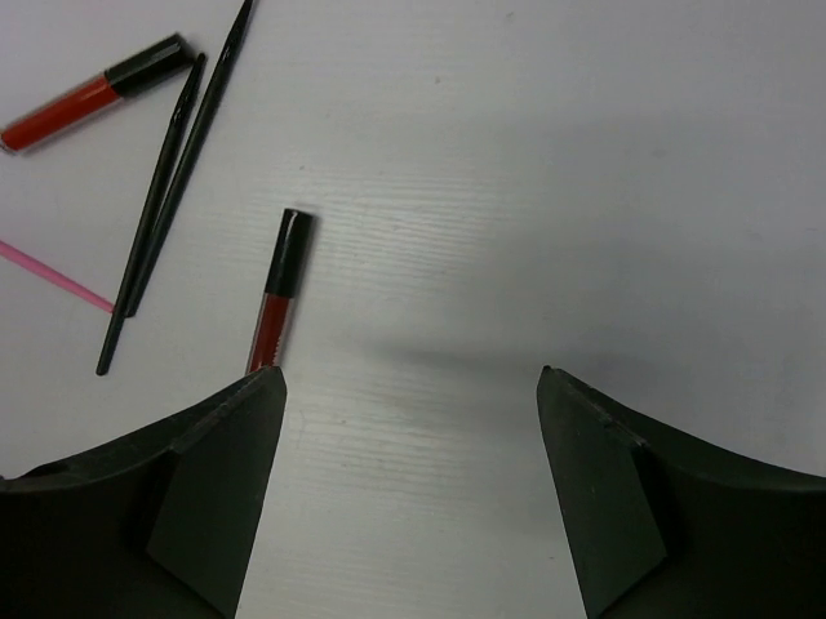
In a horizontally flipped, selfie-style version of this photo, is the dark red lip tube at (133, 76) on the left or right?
right
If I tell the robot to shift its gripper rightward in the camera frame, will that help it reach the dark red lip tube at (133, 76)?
no
